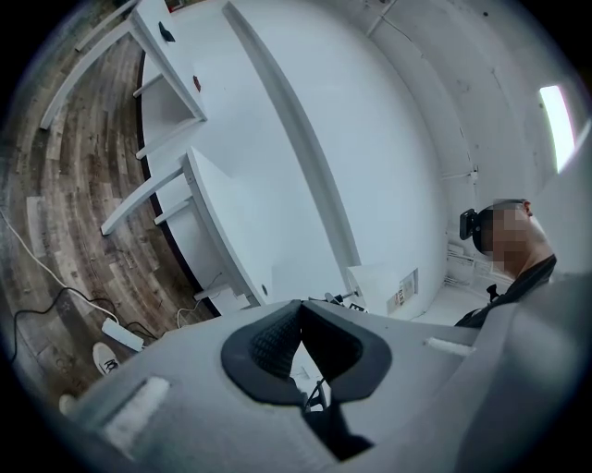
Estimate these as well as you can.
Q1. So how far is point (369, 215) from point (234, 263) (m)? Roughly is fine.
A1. Just about 1.05 meters.

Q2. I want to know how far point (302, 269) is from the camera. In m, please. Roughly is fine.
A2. 1.18 meters or so.

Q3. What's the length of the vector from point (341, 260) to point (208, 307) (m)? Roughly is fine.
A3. Estimated: 1.30 meters.

